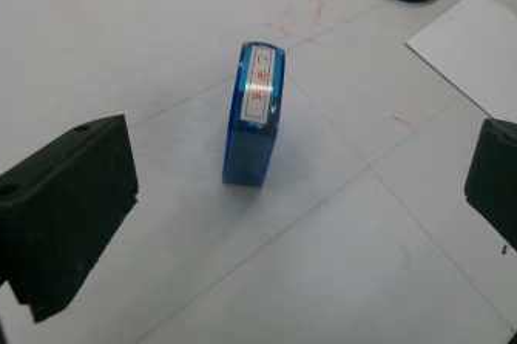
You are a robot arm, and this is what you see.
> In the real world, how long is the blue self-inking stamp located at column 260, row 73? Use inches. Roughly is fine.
3 inches
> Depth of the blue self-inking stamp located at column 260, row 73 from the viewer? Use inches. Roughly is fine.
5 inches
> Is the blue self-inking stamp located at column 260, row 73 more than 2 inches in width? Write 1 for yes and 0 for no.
0
